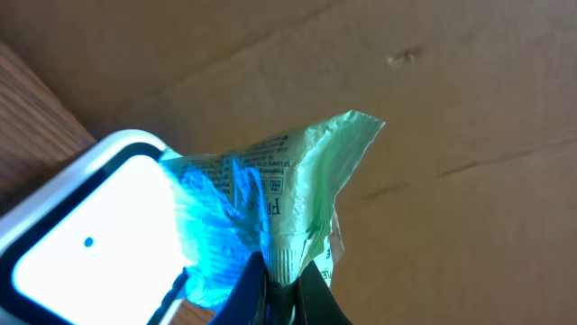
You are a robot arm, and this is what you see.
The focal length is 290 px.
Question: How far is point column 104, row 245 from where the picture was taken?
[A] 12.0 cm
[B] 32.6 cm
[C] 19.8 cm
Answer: [A]

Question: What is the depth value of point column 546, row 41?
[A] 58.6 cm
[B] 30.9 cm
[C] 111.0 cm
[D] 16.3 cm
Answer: [D]

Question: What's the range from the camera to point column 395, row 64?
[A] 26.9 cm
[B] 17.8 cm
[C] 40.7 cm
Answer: [B]

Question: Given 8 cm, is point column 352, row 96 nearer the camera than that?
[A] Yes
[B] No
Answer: [B]

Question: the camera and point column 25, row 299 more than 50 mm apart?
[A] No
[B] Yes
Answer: [B]

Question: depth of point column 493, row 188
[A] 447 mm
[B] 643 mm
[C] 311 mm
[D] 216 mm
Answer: [D]

